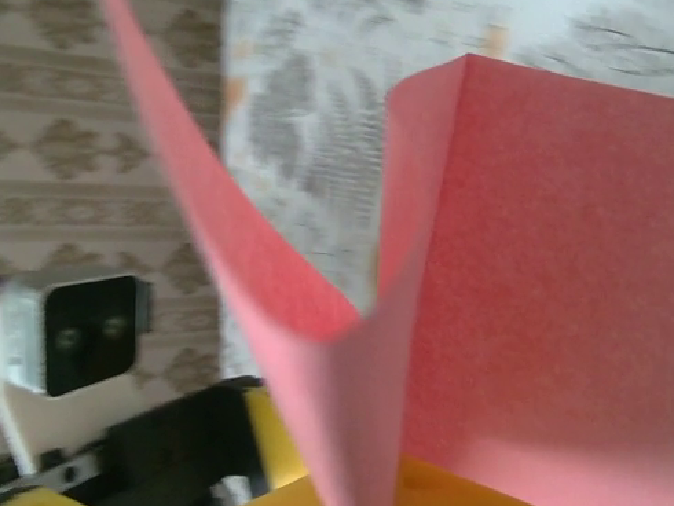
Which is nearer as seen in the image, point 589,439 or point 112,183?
point 589,439

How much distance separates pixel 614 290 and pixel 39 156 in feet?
2.06

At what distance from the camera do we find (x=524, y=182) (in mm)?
140

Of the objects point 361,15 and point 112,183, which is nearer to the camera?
point 361,15

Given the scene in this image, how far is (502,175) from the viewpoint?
0.463ft

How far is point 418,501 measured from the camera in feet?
0.23

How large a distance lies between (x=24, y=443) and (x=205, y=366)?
1.729ft

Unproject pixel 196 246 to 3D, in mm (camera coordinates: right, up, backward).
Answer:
(-178, 7, -693)

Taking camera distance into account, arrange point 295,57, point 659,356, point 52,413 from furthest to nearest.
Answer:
point 295,57 → point 52,413 → point 659,356

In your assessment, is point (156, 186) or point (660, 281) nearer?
point (660, 281)

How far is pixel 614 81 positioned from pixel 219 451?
219 mm

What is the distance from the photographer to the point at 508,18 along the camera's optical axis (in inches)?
8.56

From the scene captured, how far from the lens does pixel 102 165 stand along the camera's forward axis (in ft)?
2.08

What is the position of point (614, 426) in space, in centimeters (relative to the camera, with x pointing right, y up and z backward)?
(7.2, -4.5, -13.3)

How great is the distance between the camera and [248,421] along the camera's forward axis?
0.24m

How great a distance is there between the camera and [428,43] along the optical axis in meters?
0.27

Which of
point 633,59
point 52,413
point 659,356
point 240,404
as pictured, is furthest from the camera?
point 240,404

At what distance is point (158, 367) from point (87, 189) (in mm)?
235

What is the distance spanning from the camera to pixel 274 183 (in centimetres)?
47.0

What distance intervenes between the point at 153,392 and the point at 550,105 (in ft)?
2.18

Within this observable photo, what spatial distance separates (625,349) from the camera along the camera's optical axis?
0.13 meters

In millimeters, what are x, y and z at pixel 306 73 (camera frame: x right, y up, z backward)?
(-22, 131, -402)

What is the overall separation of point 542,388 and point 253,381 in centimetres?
15.2
